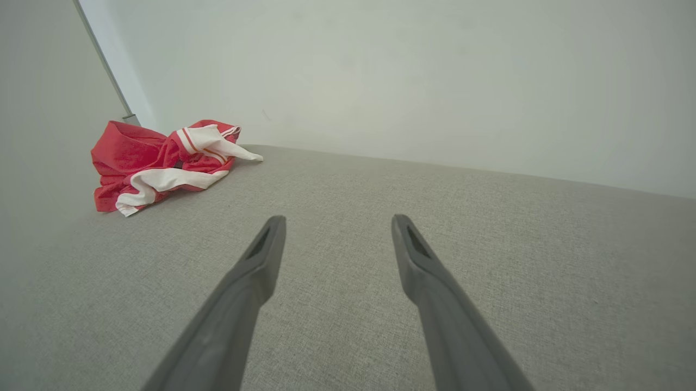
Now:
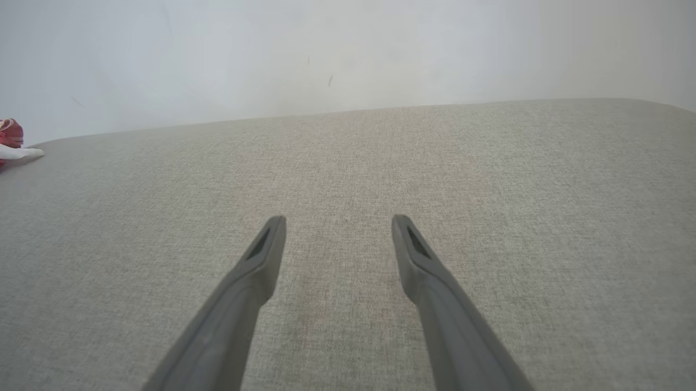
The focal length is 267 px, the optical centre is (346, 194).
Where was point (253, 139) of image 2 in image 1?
[456, 192]
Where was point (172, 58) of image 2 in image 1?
[359, 98]
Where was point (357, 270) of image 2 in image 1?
[622, 352]
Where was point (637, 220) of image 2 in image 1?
out of view
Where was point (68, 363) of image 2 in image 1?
[381, 357]
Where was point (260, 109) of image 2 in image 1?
[420, 151]
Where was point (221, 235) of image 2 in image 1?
[477, 284]
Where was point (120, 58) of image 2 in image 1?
[316, 91]
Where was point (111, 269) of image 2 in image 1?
[387, 286]
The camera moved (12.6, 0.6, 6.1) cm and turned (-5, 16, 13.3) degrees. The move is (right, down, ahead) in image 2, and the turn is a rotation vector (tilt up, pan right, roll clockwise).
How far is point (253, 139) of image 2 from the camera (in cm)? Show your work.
In image 1: (456, 192)
Lens distortion: small
With the camera's turn undone = (456, 192) rotated by (5, -16, -13.3) degrees = (371, 154)
Parallax in x = 371 − 253 = 118 px
Pixels from centre = 371 − 346 = 25 px
Depth = (focal length × move right − pixels from centre × move ahead) ÷ parallax = (267 × 12.6 − 25 × 6.1) ÷ 118 = (3364.2 − 152.5) ÷ 118 = 3211.7 ÷ 118 = 27.2 cm
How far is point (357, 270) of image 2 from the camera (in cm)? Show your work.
In image 1: (622, 352)
Lens distortion: too large to triangulate
Estimated depth ≈ 13.4 cm
